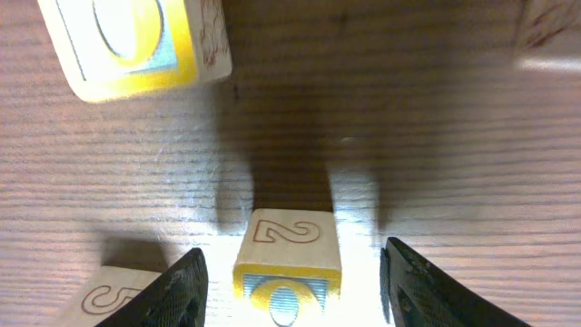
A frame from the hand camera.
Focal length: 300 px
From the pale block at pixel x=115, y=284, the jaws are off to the right as seen in the photo.
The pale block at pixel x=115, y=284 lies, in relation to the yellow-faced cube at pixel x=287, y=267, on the left side of it in the image.
